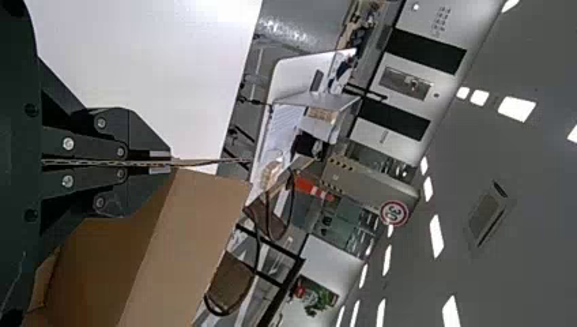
Q1. Where along the depth axis is the spot at pixel (550, 127), counting from the camera in meters? Number only.
A1. 3.3

Q2. For this image, is the round sign less than 2 meters away from the camera? True or false?
A2. False.

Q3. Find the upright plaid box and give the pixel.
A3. Upright plaid box not visible.

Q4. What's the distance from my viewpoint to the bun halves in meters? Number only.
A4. Not found.

